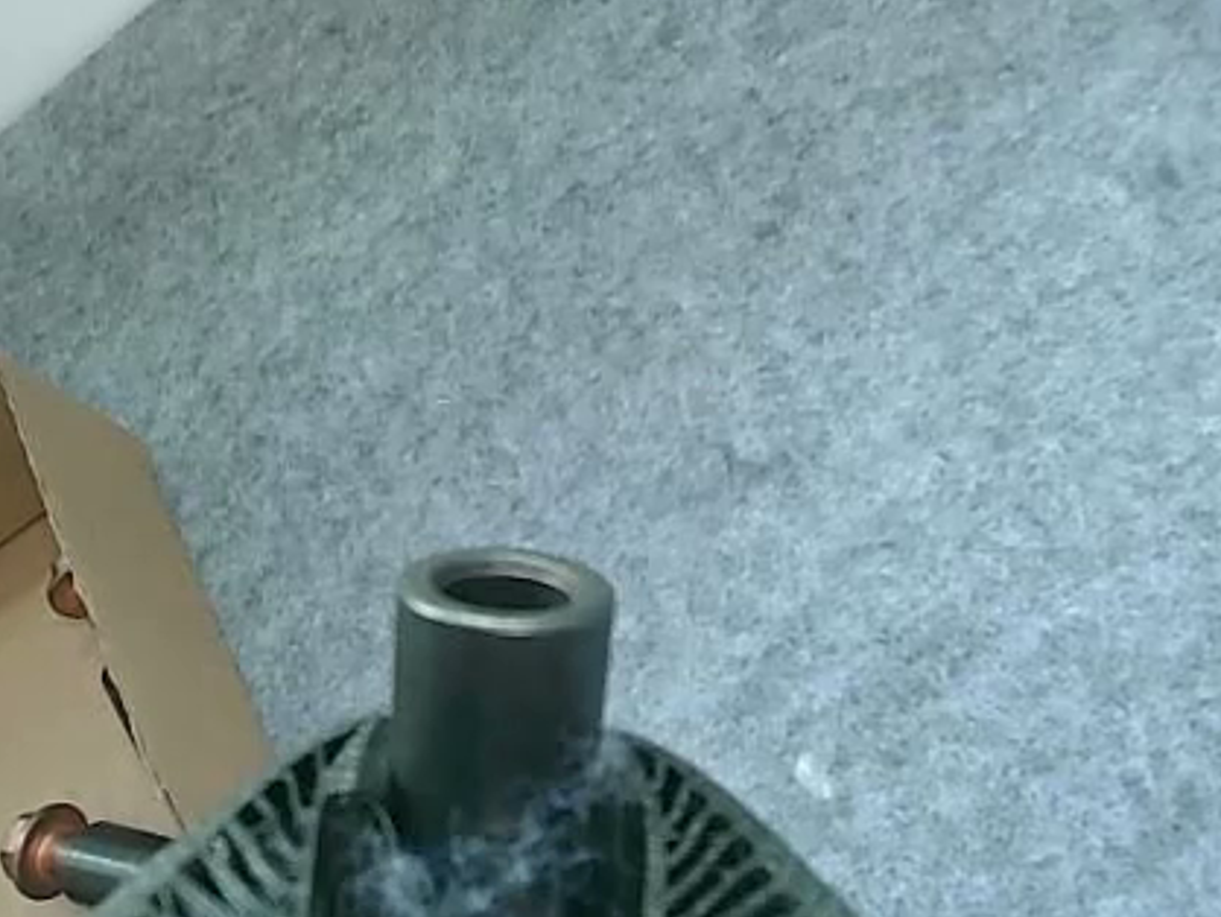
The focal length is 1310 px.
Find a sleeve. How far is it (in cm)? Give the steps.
Pixel: (506, 655)
Edges: (494, 820), (508, 549)
Span in pixels = √((508 − 494)² + (820 − 549)²) = 271 px
Actual span ≈ 2.4 cm
Depth = focal length × actual span ÷ span in pixels = 1310 × 2.4 ÷ 271 = 11.6 cm
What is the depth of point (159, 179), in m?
0.369
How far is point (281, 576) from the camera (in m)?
0.301
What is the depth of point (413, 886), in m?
0.113
